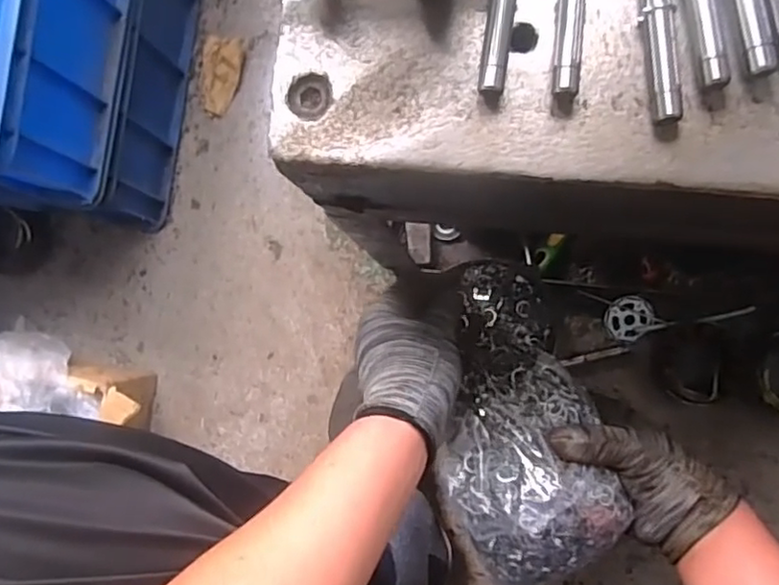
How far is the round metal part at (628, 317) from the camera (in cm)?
69.6
